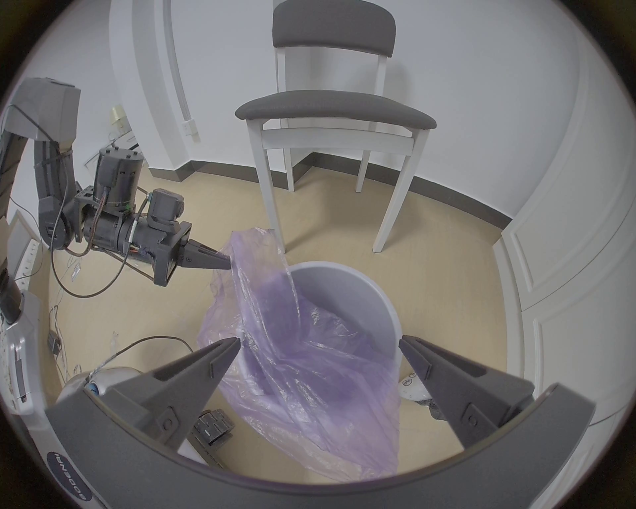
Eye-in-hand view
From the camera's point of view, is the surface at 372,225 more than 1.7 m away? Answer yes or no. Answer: no
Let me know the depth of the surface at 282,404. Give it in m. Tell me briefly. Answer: Looks like 0.148 m.
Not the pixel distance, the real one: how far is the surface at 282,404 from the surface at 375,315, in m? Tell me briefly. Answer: approx 0.190 m
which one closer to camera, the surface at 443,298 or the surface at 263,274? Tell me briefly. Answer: Looks like the surface at 263,274.
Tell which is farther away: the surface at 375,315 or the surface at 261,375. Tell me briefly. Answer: the surface at 375,315
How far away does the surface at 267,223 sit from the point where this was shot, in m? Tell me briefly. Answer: Approximately 0.677 m.
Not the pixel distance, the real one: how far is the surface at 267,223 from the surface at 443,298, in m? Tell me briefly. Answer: That's roughly 0.709 m.
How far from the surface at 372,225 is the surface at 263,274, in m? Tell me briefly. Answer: roughly 0.568 m
